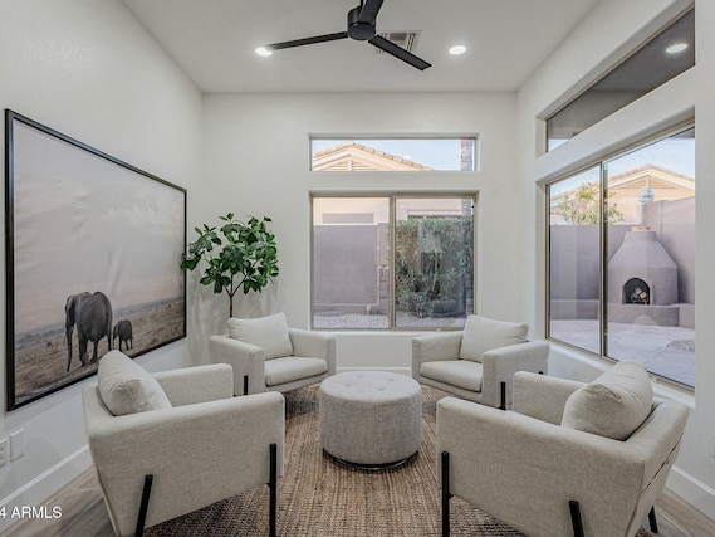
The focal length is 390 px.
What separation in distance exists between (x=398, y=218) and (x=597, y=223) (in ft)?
7.12

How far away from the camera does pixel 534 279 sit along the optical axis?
422cm

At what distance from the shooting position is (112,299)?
3.00 m

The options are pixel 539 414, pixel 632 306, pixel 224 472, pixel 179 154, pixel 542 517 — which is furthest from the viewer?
pixel 179 154

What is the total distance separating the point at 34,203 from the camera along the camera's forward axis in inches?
90.5

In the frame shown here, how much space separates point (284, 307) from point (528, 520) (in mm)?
3533

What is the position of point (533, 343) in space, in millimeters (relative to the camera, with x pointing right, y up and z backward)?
(1517, -647, -3337)

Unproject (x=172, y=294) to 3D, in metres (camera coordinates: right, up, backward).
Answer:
(-1.81, -0.26, -3.96)

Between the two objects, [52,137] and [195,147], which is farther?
[195,147]

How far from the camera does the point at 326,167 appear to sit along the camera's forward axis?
480cm

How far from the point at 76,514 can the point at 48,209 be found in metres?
1.71

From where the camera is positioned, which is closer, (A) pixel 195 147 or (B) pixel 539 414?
(B) pixel 539 414

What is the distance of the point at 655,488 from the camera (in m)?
1.57

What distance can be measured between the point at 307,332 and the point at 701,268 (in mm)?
3100

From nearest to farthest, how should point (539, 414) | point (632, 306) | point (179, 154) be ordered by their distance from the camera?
1. point (539, 414)
2. point (632, 306)
3. point (179, 154)

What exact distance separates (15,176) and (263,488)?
2198 millimetres

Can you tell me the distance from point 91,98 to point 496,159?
392 cm

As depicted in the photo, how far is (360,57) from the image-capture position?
12.5 ft

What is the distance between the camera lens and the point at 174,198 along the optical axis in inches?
158

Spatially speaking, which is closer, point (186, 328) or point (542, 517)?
point (542, 517)

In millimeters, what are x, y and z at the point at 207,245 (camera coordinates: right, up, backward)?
(-1509, 232, -4070)

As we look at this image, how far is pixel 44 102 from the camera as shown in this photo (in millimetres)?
2398

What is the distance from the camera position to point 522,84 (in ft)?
14.3
